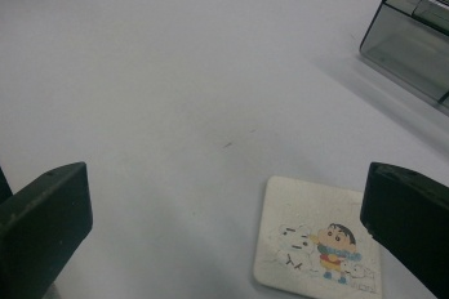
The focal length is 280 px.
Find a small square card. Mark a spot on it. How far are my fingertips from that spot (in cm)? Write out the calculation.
Where the fingertips would meet: pixel (222, 170), depth ≈ 11.2 cm
Small square card: pixel (318, 250), depth ≈ 13.9 cm
Forward = object depth - fingertip depth = 13.9 - 11.2 = 2.7 cm
Right of the fingertips ≈ 5.0 cm
Down from the fingertips ≈ 4.2 cm
Distance = √(forward² + right² + down²) = √(2.7² + 5.0² + 4.2²) = 7.1 cm
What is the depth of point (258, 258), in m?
0.139
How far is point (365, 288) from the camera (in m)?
0.130
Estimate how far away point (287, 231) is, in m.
0.145
